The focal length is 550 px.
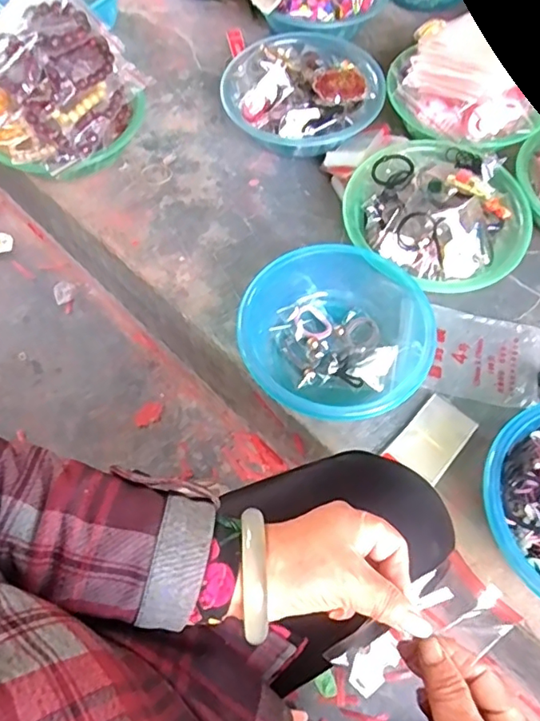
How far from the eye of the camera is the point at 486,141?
767 millimetres

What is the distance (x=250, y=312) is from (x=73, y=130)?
0.349 meters

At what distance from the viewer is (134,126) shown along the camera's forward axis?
2.582 ft

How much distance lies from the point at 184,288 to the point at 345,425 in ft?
0.932

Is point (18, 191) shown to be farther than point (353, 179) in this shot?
Yes

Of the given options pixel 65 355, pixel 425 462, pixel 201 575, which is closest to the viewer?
pixel 201 575

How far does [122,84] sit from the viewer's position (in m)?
0.750

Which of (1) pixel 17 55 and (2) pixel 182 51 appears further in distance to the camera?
(2) pixel 182 51

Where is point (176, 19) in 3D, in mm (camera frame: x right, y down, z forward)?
(-171, -619, 998)

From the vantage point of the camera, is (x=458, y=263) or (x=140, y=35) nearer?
(x=458, y=263)

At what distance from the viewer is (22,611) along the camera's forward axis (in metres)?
0.217

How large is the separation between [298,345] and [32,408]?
446mm

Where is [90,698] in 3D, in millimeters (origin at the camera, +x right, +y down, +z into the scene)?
(-65, 122, 198)

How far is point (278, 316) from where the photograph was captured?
70.6cm

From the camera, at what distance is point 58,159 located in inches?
29.19

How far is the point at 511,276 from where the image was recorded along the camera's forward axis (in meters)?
0.752

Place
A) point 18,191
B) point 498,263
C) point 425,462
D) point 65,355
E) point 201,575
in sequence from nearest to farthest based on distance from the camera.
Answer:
point 201,575, point 425,462, point 498,263, point 65,355, point 18,191

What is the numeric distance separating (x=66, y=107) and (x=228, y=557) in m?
0.643

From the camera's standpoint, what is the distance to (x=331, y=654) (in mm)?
337

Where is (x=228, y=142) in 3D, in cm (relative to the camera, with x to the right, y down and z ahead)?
(-6.4, -33.7, 84.9)

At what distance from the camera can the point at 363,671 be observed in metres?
0.691

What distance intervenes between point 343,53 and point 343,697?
912 mm

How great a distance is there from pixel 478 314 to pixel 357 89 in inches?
14.58
